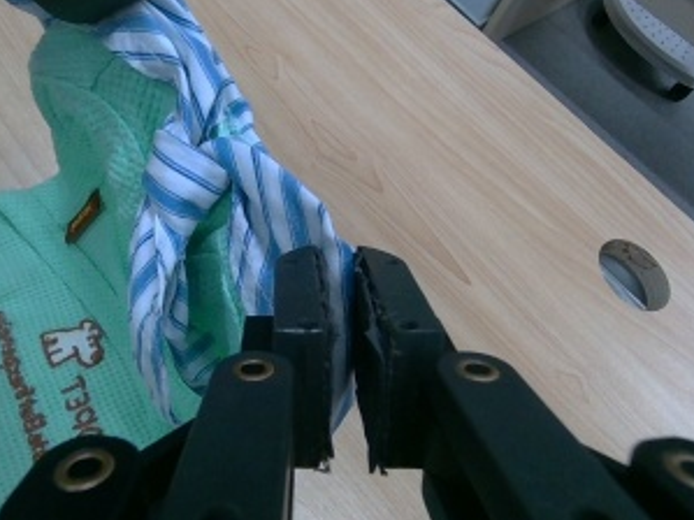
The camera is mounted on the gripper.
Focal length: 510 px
[request] Tell me how far into the scene the point at (x=300, y=507) sits, measured from the camera. Measure in centimetres. Return JSON.
[reply] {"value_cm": 20.4}
[request] I'd like to know the distance between the point at (x=381, y=412) and the point at (x=418, y=186). Measure in centimetres. Return JSON.
[reply] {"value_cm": 24.4}
[request] distance camera the point at (x=356, y=295)
Measure in centimetres. Return JSON.
[reply] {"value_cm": 9.0}
[request] What's the range from the camera to the point at (x=620, y=131) in centimetres? Return JSON.
[reply] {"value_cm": 136.6}
[request] Work out how far the point at (x=356, y=295) is from the point at (x=620, y=131). Measure in centimetres. Return JSON.
[reply] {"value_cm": 149.2}
[request] I'm trying to figure out how much farther back the point at (x=548, y=295) is than the point at (x=149, y=121). Any idea in centimetres? Return JSON.
[reply] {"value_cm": 16.8}
